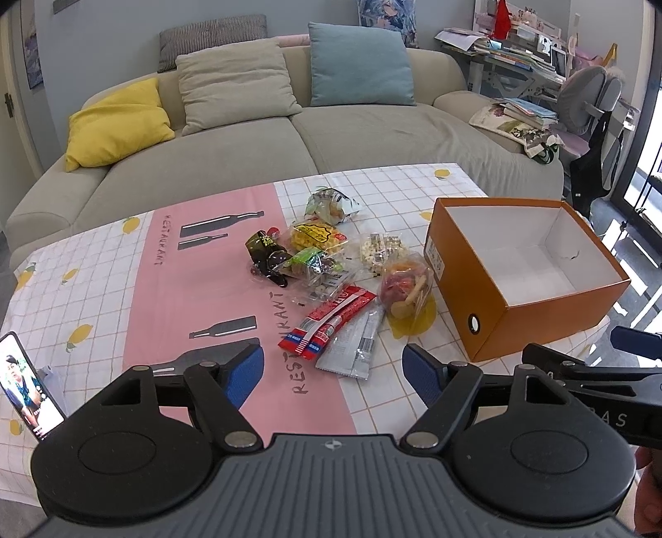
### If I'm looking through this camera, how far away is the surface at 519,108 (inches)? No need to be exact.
The camera is 37 in from the surface at 519,108.

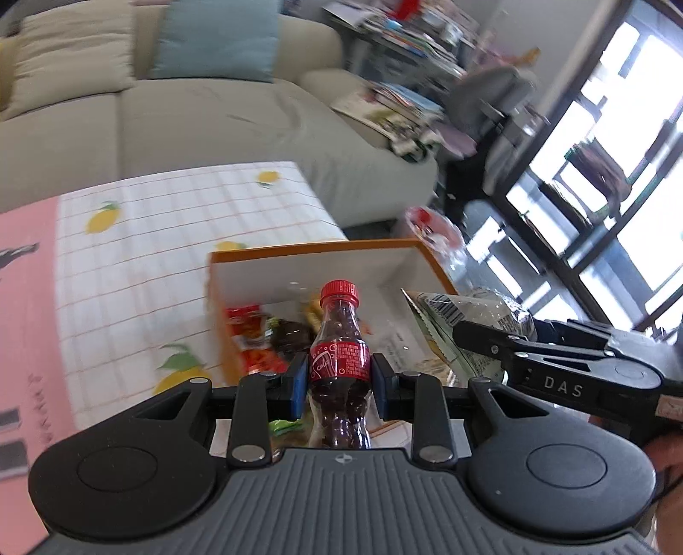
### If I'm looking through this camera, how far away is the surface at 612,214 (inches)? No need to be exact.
The camera is 56 in from the surface at 612,214.

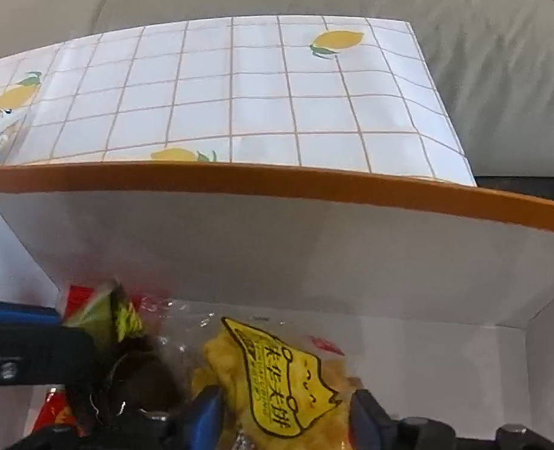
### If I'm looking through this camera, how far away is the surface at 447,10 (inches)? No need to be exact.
The camera is 20 in from the surface at 447,10.

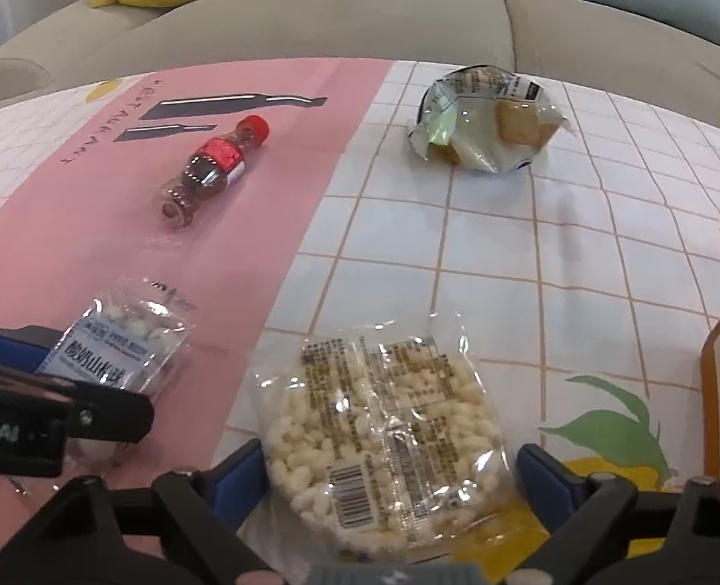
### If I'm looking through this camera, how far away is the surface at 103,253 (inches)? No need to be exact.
The camera is 10 in from the surface at 103,253.

